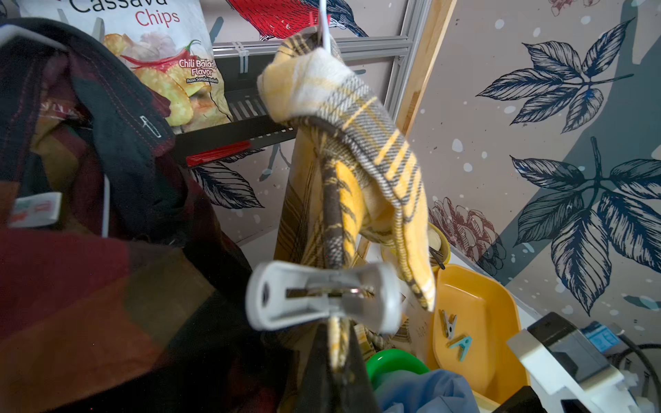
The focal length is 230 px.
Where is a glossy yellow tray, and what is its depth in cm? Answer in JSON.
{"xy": [471, 296], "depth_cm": 56.4}
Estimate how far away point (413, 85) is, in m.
0.309
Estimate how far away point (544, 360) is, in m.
0.163
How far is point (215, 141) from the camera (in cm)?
29.5
